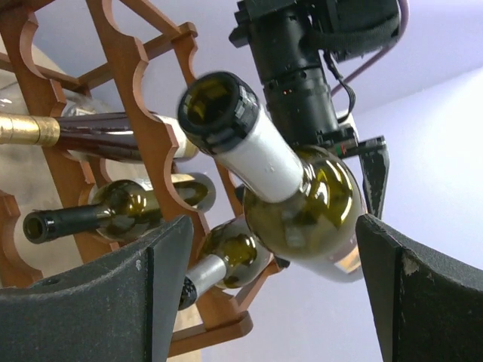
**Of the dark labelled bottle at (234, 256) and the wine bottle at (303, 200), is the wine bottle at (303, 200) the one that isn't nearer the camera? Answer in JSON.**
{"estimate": "no"}

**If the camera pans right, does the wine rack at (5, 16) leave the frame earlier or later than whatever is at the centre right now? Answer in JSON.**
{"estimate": "earlier"}

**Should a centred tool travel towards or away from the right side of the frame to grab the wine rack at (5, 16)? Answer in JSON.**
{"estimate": "away from"}

